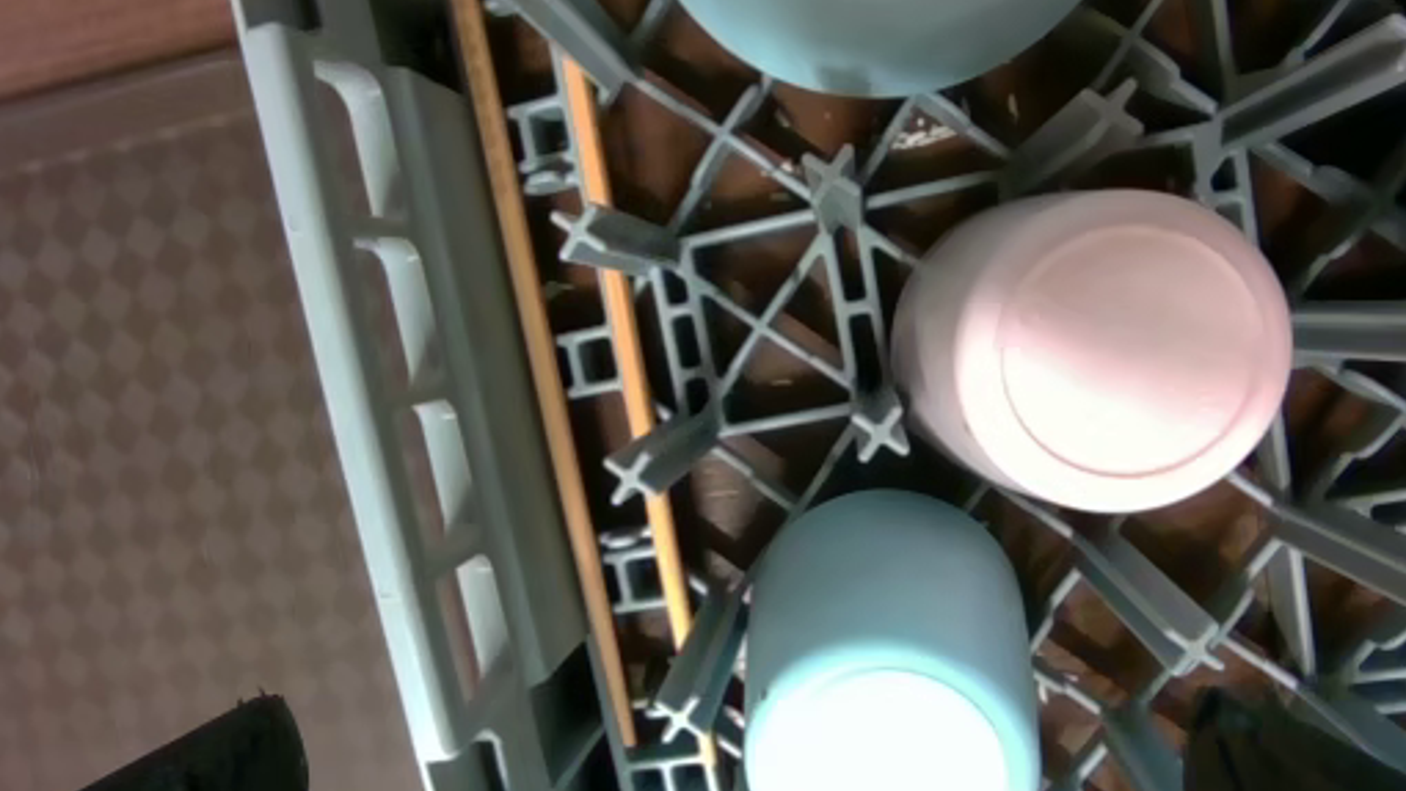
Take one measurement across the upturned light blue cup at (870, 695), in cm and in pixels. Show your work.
Real size ≈ 5.6 cm
Edges: (745, 695), (1035, 695)
Apparent size = 1035 − 745 = 290 px
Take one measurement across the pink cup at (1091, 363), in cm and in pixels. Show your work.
Real size ≈ 5.7 cm
Edges: (1091, 191), (1091, 511)
Apparent size = 511 − 191 = 320 px
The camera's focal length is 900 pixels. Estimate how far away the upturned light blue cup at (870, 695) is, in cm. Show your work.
Distance from the camera = focal length × real size / apparent size = 900 × 5.6 / 290 = 17.4 cm
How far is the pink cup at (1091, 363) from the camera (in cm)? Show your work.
Distance from the camera = focal length × real size / apparent size = 900 × 5.7 / 320 = 16.0 cm
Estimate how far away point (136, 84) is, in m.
0.282
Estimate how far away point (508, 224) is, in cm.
25.6
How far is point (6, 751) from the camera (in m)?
0.332
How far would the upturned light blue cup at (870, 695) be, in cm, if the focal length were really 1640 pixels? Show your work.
Distance from the camera = focal length × real size / apparent size = 1640 × 5.6 / 290 = 31.7 cm
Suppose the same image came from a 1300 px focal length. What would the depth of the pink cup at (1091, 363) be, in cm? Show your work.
Distance from the camera = focal length × real size / apparent size = 1300 × 5.7 / 320 = 23.2 cm
